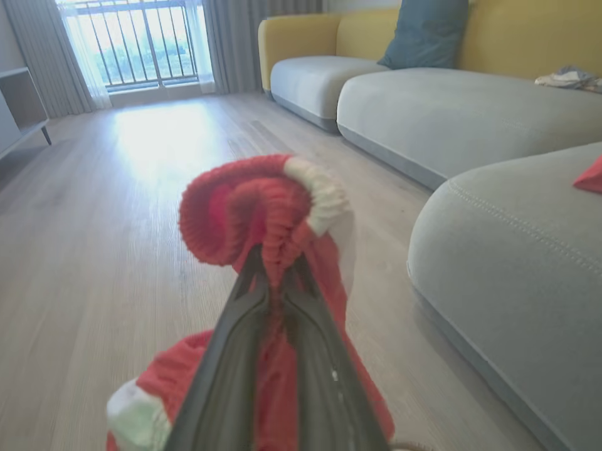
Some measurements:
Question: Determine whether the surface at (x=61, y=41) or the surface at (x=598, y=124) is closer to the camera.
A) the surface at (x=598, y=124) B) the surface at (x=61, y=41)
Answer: A) the surface at (x=598, y=124)

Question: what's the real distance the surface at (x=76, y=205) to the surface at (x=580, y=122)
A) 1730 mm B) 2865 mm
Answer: A) 1730 mm

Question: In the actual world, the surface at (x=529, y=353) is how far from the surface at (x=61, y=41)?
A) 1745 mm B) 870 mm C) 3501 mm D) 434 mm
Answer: C) 3501 mm

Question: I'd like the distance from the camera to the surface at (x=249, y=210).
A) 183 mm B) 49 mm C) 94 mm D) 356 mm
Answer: C) 94 mm

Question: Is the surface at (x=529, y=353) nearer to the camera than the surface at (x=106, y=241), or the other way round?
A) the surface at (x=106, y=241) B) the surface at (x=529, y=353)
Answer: B) the surface at (x=529, y=353)

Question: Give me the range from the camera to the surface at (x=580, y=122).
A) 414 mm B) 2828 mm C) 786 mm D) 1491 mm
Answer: C) 786 mm

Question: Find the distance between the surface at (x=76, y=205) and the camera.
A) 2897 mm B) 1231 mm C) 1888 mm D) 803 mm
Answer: B) 1231 mm

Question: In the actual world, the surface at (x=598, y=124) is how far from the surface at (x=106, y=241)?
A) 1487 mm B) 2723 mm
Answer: A) 1487 mm

